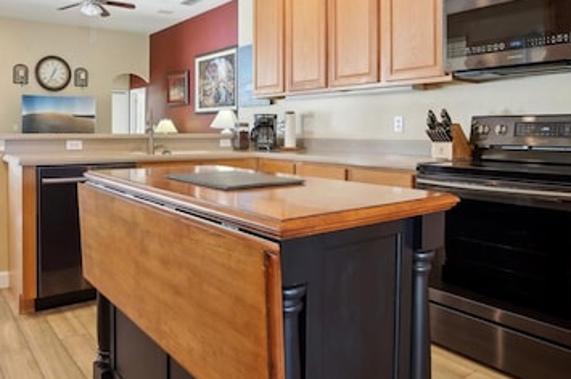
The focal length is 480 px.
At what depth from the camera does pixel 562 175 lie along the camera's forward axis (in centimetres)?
203

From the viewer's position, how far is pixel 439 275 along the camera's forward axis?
2497 mm

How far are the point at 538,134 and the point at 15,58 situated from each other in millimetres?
8159

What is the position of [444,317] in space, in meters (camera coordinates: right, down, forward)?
(0.76, 0.61, 2.51)

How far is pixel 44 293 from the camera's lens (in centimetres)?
278

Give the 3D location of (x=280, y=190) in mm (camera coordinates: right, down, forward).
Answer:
(-19, -2, 1360)

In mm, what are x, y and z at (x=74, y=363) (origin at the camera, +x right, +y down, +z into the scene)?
(-993, 810, 2232)

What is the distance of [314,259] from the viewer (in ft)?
3.54

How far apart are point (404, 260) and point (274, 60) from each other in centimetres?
279

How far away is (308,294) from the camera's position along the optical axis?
1.08 m

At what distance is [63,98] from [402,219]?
842 cm

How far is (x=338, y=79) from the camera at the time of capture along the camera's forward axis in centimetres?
326

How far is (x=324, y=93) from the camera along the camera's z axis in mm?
3722

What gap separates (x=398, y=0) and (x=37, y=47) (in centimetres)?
736

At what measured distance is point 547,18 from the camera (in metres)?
2.24

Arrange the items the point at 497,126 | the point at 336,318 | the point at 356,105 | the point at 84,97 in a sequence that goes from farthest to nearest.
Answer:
the point at 84,97
the point at 356,105
the point at 497,126
the point at 336,318

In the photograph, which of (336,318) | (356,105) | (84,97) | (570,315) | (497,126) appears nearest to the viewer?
(336,318)

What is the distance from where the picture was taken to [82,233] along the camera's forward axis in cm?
191

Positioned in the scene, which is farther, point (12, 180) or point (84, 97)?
point (84, 97)

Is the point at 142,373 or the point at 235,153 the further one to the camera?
the point at 235,153

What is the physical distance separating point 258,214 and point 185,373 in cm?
67

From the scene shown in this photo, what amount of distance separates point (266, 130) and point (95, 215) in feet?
8.01

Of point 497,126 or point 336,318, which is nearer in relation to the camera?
point 336,318
